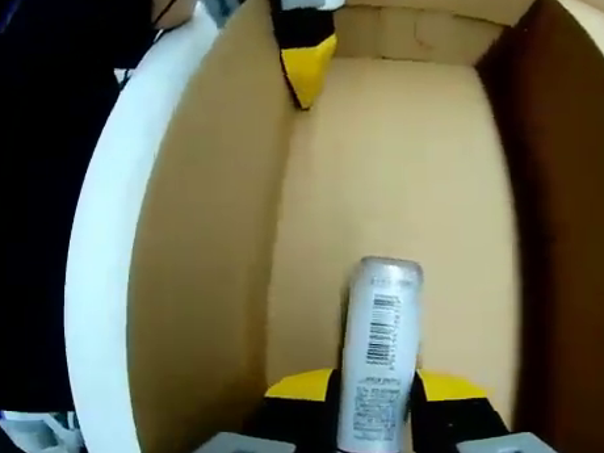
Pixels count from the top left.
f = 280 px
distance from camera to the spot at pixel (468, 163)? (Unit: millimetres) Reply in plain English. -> That's 139 millimetres.
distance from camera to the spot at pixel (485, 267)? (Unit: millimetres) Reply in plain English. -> That's 120 millimetres.
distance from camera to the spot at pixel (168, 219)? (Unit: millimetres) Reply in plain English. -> That's 71 millimetres.
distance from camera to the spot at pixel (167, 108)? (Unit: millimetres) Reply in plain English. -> That's 208 millimetres.
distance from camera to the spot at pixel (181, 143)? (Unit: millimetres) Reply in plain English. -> That's 73 millimetres.
